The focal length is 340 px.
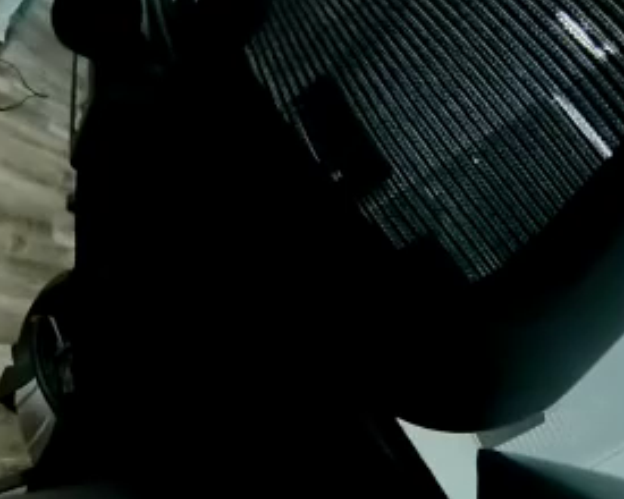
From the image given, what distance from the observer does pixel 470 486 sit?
0.70m

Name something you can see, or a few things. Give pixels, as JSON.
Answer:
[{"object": "mesh backrest", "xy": [498, 46]}]

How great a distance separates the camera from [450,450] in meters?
0.76

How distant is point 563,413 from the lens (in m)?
0.87

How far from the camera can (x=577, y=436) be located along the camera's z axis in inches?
32.52
